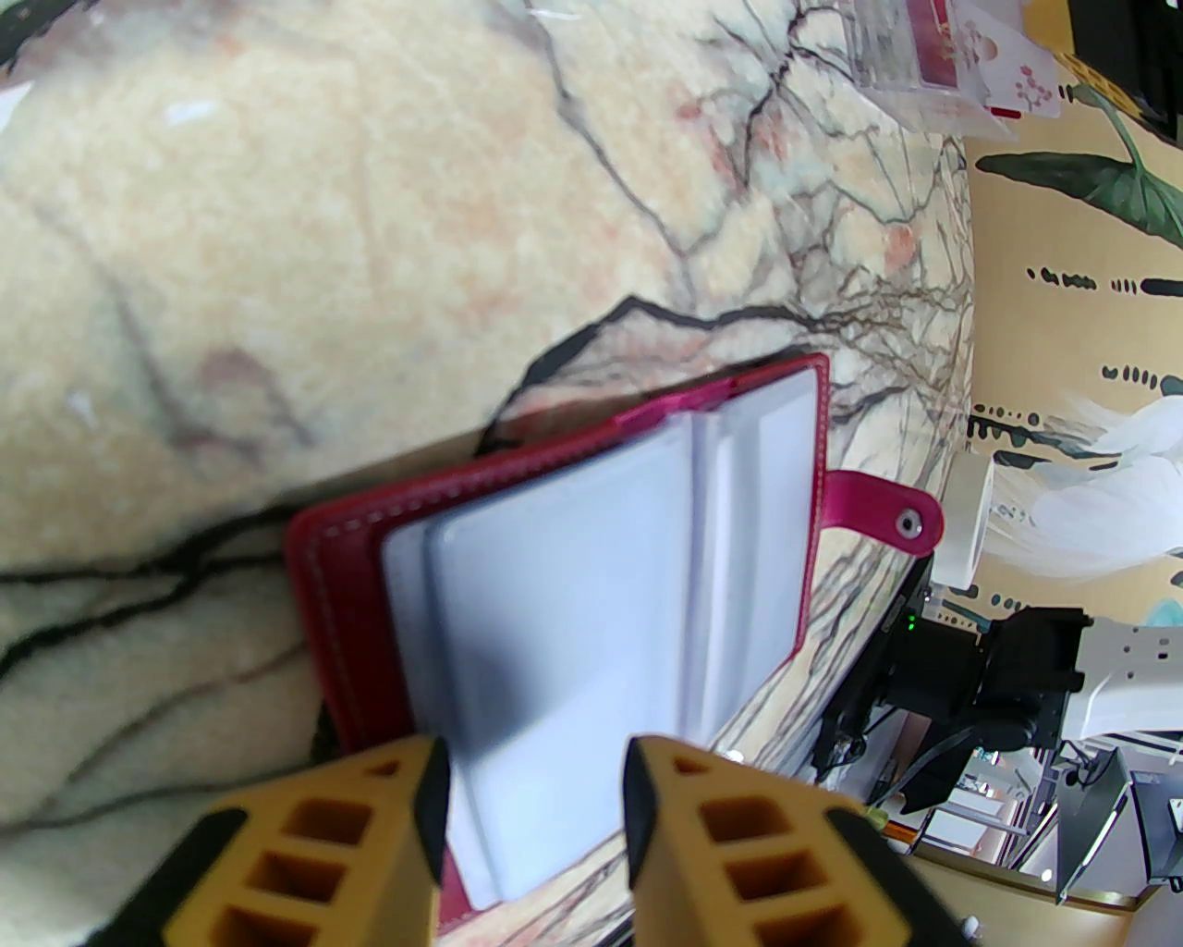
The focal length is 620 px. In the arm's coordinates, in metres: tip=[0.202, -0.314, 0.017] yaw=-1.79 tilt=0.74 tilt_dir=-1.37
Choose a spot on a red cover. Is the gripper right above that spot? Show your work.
Red cover: at (335, 540)
Spot straight below the gripper: (495, 732)
Gap right in the image ~ -0.022 m
Gap up in the image ~ 0.038 m
Image right, in the arm's axes = (cos(yaw), sin(yaw)) = (cos(-1.79), sin(-1.79)) = (-0.217, -0.976)
Image up, in the arm's axes = (-sin(yaw), cos(yaw)) = (0.976, -0.217)
Move = gap right * image right + gap up * image up = -0.022 * (-0.217, -0.976) + 0.038 * (0.976, -0.217) = (0.042, 0.013) m
New position = tip + move = (0.202, -0.314) + (0.042, 0.013) = (0.244, -0.301) m
Length of the move = sqrt(0.042**2 + 0.013**2) = 0.044 m
Lined up (within 0.02 m)? 0.044 >= 0.02, so no
